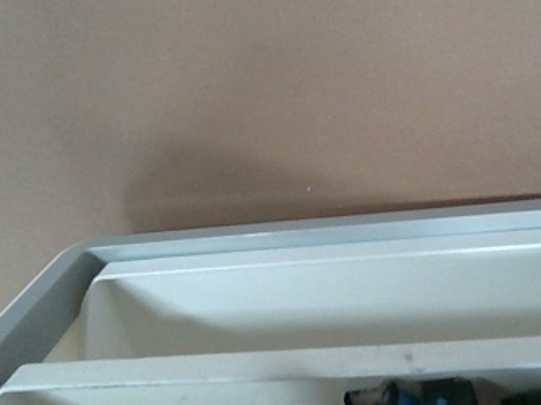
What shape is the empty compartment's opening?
It is long and narrow, with mostly straight edges.
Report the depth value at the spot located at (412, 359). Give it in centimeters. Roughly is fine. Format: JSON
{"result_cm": 17}
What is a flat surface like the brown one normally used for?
It is normally used for resting things on.
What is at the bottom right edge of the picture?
There are some small, dark objects with a bit of blue, only partly in view.
